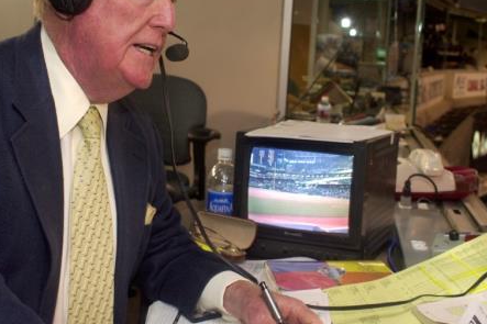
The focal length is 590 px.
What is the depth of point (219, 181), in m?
1.590
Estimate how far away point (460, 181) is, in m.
1.797
